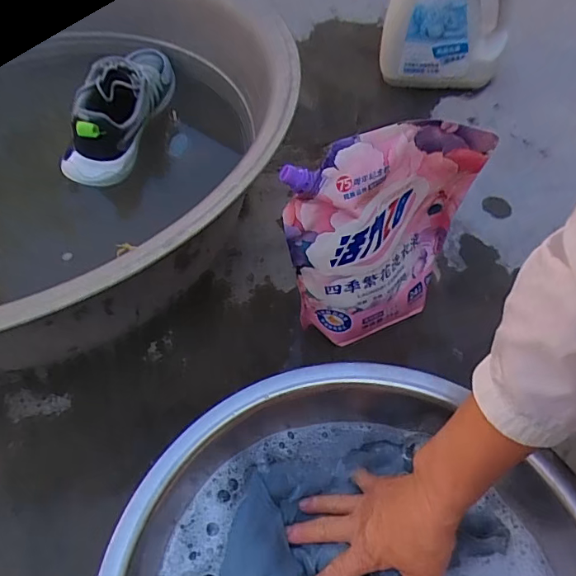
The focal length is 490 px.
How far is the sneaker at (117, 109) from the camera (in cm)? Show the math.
Edges: (151, 47), (76, 183)
Physical size parallel to the image plane ≈ 23.2 cm
Size in pixels = √((151 − 76)² + (183 − 47)²) = 155 px
Depth = focal length × physical size ÷ size in pixels = 490 × 23.2 ÷ 155 = 73.3 cm
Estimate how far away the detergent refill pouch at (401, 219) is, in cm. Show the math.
Edges: (386, 125), (386, 327)
Physical size parallel to the image plane ≈ 22.0 cm
Size in pixels = 327 − 125 = 202 px
Depth = focal length × physical size ÷ size in pixels = 490 × 22.0 ÷ 202 = 53.4 cm
